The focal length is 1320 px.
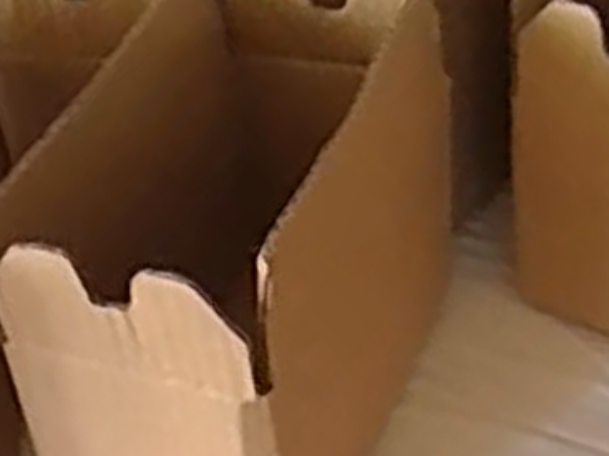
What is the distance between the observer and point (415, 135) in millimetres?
539

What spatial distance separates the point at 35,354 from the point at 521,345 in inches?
9.89

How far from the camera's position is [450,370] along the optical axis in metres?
0.597

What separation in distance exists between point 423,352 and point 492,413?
4.7 centimetres

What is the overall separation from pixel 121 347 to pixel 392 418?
0.581 feet

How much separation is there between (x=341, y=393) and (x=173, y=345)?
152 mm

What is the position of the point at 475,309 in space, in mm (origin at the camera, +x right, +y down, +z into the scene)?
(82, 39, 635)

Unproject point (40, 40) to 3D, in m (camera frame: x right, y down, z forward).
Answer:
(-0.118, -0.084, 0.587)

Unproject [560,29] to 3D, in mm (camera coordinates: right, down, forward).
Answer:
(99, -77, 506)

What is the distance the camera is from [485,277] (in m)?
0.657

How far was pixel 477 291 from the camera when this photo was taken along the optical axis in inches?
25.51

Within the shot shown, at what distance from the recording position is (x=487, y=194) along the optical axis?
688 millimetres

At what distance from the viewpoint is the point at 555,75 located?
52.0 centimetres

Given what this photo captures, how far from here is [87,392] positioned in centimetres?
45.7

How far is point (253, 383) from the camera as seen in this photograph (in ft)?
1.379

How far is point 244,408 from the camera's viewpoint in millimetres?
425

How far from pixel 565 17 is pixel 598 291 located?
0.152 m

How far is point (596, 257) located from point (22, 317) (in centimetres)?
26.8
